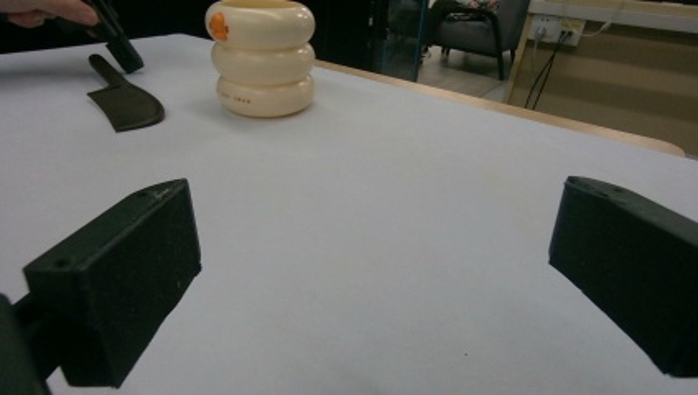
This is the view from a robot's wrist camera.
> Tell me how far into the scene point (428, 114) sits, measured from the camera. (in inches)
Roughly 15.7 inches from the viewpoint.
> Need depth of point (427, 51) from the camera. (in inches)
141.7 inches, roughly.
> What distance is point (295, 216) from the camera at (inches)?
Close to 9.1 inches.
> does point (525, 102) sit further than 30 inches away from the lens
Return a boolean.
true
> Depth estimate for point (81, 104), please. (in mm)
Maybe 373 millimeters.
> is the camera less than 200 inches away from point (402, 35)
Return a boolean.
true
